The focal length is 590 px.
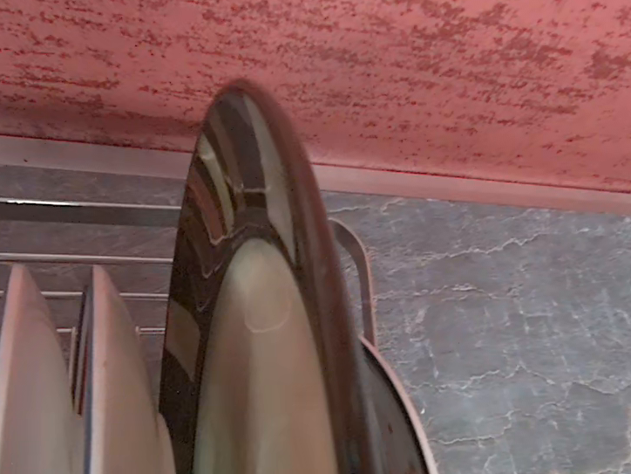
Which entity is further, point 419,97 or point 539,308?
point 539,308

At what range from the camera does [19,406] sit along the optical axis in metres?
0.128

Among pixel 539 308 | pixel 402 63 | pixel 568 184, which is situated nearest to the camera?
pixel 402 63

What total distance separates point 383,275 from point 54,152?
0.714 feet

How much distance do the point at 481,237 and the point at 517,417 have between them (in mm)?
122

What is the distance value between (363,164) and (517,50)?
0.135 meters

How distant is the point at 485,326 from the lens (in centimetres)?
38.7

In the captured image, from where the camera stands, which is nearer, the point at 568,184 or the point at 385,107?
the point at 385,107

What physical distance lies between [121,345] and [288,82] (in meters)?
0.239

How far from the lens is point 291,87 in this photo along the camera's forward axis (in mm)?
362

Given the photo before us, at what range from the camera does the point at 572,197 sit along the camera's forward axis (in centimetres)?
45.0

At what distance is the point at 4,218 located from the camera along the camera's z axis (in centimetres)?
35.0

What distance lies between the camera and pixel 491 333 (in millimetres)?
385

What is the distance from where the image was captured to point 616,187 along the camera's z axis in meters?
0.493

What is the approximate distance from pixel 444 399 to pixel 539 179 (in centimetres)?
20.8

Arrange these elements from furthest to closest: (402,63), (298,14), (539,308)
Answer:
1. (539,308)
2. (402,63)
3. (298,14)

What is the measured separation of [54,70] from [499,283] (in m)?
0.302

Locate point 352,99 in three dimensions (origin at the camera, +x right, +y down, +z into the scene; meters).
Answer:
(0.025, -0.079, 0.372)

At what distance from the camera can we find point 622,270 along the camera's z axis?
0.433 meters

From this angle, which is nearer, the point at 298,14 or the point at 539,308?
the point at 298,14

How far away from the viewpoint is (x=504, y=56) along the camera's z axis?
0.344 metres

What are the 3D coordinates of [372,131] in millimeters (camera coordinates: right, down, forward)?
(41, -66, 402)

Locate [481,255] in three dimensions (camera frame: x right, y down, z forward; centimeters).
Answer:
(12.0, 1.3, 41.2)
